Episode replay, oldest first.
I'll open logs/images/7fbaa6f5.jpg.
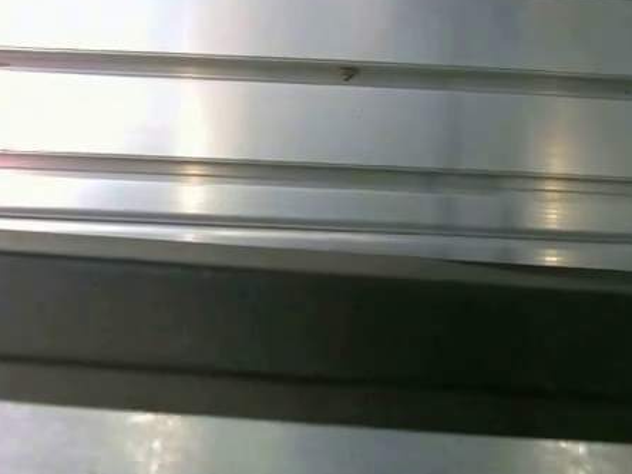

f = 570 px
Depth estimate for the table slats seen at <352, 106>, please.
23.0 cm

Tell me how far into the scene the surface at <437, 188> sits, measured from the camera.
23.2 cm

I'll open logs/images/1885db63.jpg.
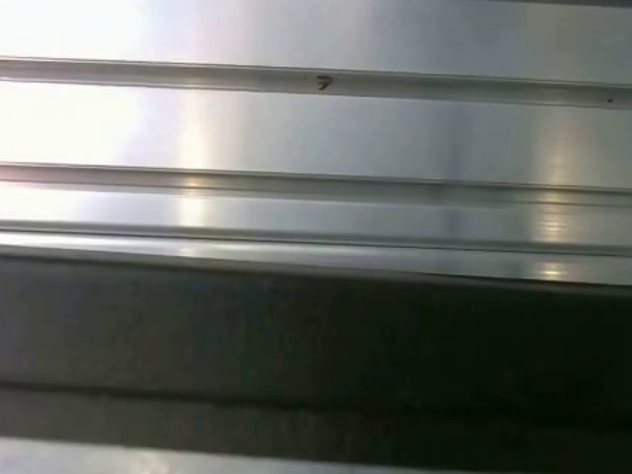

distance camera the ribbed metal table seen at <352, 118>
22.4 cm

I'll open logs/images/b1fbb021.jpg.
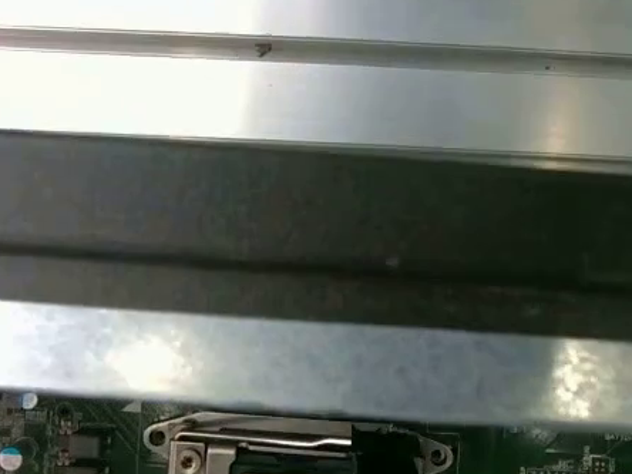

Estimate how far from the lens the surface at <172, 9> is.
22.7 cm

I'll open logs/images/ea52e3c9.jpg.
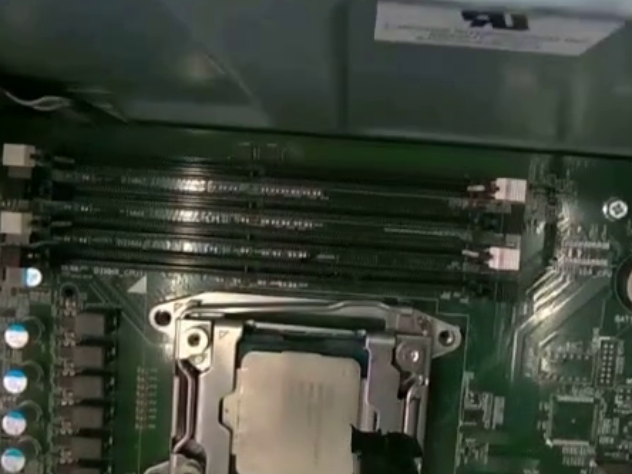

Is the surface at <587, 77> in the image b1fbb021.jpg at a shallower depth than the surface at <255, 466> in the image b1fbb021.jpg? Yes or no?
no

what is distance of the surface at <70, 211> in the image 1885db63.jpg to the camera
22.8 cm

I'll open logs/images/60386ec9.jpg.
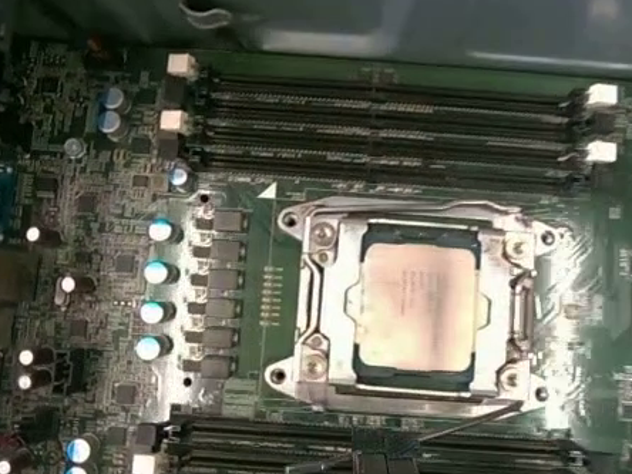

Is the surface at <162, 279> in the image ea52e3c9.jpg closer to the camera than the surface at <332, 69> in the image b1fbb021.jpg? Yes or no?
yes

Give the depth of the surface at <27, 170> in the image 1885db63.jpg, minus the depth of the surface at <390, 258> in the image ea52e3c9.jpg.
4.6 cm

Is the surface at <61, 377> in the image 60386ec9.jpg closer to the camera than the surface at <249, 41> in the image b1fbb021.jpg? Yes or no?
yes

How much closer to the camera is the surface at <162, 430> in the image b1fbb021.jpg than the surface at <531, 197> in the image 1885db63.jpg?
2.9 cm

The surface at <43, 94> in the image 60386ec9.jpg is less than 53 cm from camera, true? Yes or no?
yes

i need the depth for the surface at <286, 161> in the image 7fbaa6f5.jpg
23.2 cm

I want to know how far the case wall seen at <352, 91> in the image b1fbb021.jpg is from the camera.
22.7 cm

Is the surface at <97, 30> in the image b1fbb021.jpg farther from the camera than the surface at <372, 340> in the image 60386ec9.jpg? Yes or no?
yes

